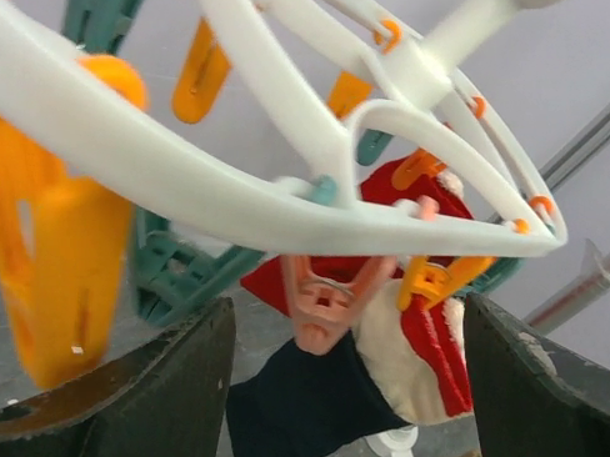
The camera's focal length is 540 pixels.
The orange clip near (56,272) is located 0.077 metres from the end effector's fingertips.
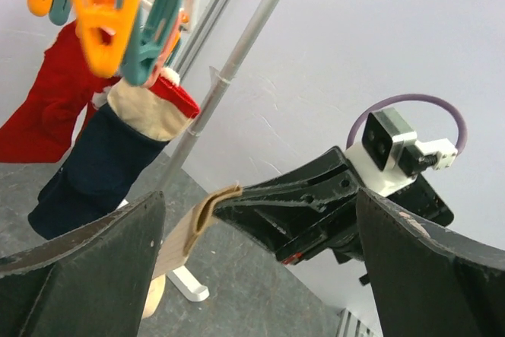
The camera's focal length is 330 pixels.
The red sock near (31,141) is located 0.382 metres from the end effector's fingertips.
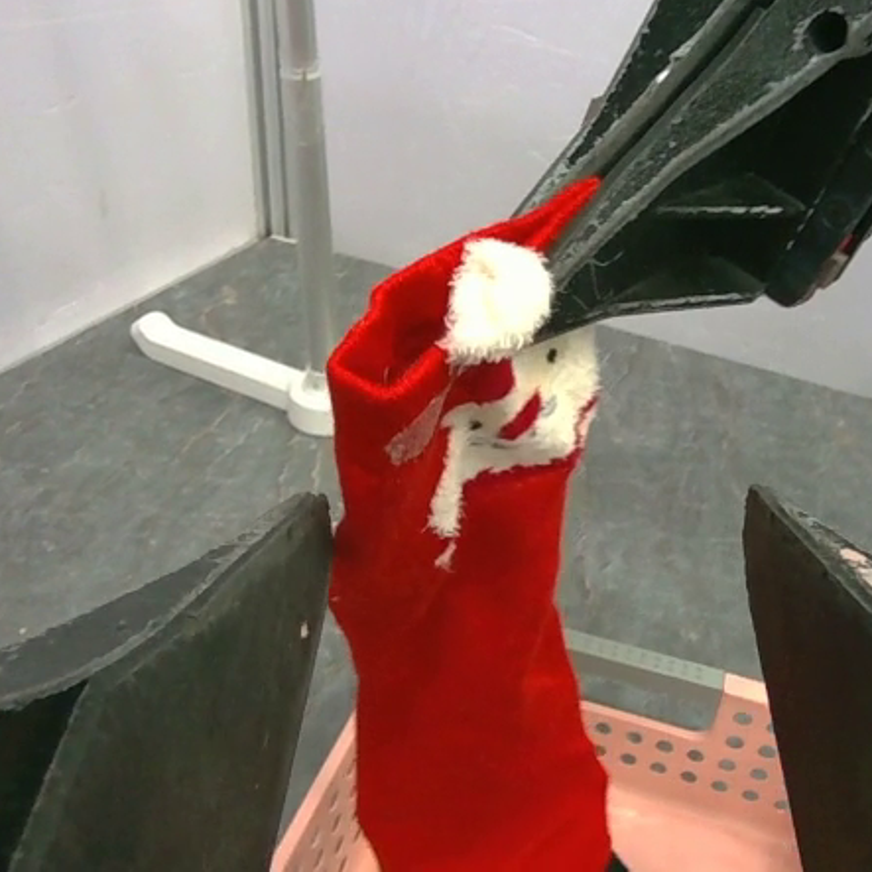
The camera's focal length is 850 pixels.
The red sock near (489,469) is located 0.011 metres from the end effector's fingertips.
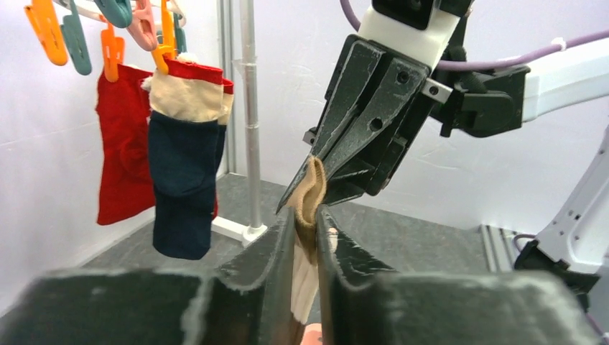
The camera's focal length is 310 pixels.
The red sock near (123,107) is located 0.346 metres from the end effector's fingertips.
